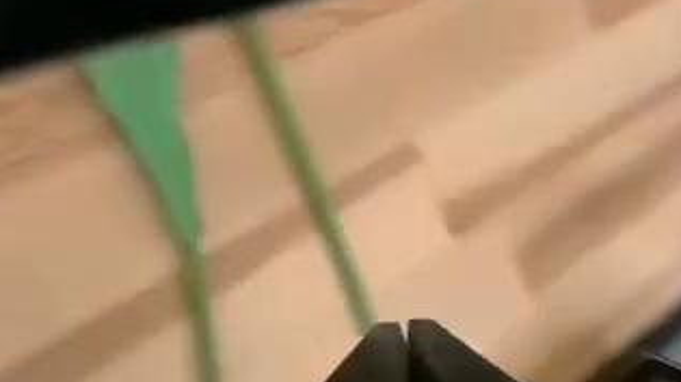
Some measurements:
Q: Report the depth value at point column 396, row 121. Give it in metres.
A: 0.26 m
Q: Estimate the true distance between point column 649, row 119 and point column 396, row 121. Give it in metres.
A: 0.14 m
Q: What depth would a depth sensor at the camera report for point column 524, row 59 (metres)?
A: 0.28 m
